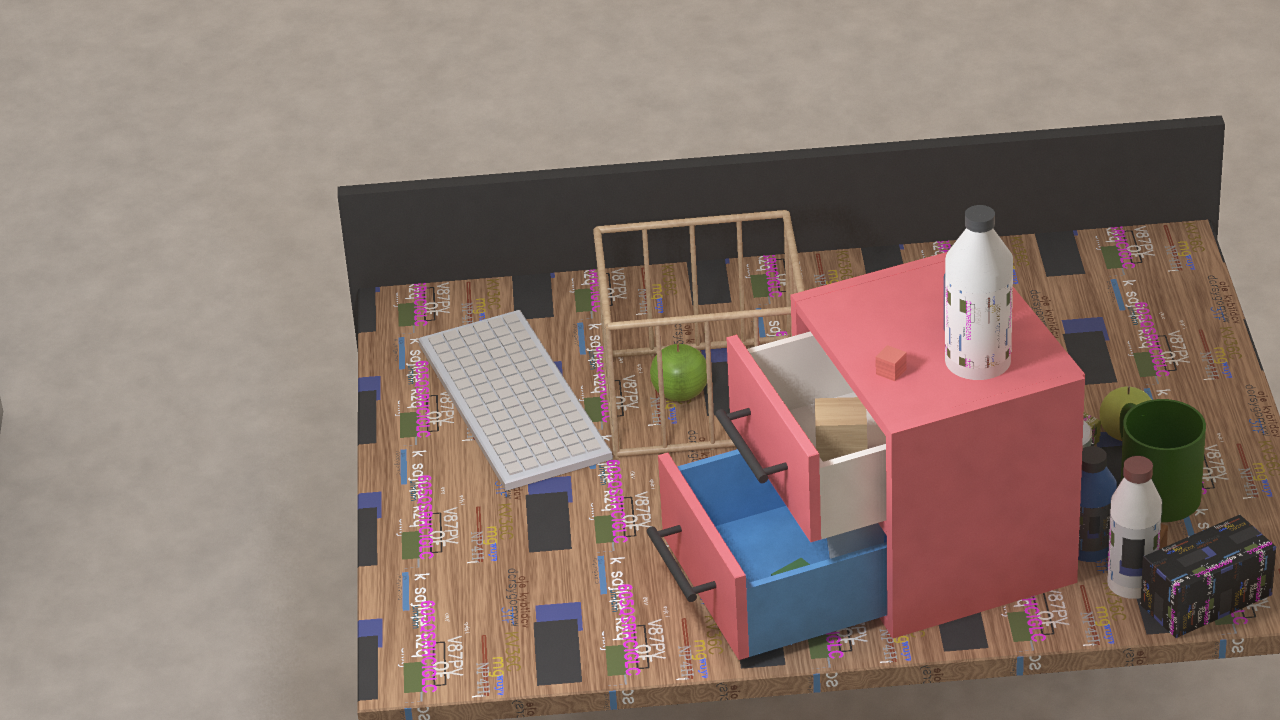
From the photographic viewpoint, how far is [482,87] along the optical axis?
5558 mm

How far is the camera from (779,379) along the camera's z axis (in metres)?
3.571

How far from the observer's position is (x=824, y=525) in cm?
342.4

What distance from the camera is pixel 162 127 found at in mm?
5512

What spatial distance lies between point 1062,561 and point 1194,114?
6.508ft

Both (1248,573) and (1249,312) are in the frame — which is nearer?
(1248,573)

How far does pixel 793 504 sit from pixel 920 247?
718mm

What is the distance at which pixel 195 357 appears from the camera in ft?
16.420

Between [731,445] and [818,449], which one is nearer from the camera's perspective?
[818,449]

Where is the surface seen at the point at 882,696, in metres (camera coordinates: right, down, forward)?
(0.317, 0.440, 4.344)

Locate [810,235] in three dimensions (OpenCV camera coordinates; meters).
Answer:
(0.209, -0.153, 4.071)

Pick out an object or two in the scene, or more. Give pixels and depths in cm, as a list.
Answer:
- mug (1167, 450): 358.8 cm

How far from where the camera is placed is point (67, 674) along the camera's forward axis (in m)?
4.459

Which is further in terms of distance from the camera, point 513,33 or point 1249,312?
point 513,33

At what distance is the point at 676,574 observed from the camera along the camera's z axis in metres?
3.506

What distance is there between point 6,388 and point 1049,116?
172.7 centimetres

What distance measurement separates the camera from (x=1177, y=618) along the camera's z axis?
348.3 cm

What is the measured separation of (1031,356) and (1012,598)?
11.11 inches
